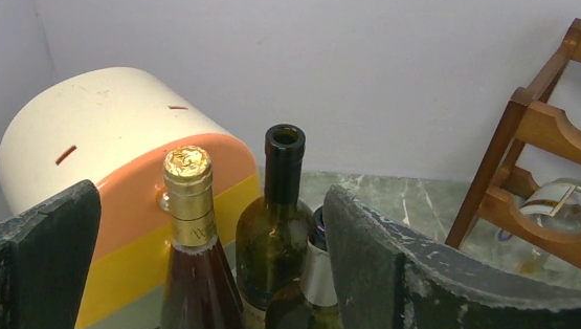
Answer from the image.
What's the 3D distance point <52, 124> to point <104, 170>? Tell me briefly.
The straight-line distance between point <52, 124> and point <104, 170> is 98 mm.

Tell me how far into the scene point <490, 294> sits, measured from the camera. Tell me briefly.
The z-distance from the camera to point <490, 294> is 66 mm.

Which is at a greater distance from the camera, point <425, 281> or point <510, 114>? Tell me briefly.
Looking at point <425, 281> and point <510, 114>, the one further back is point <510, 114>.

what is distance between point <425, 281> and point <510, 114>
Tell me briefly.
Going straight from point <425, 281> to point <510, 114> covers 411 mm.

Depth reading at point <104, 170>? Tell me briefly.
Point <104, 170> sits 352 mm from the camera.

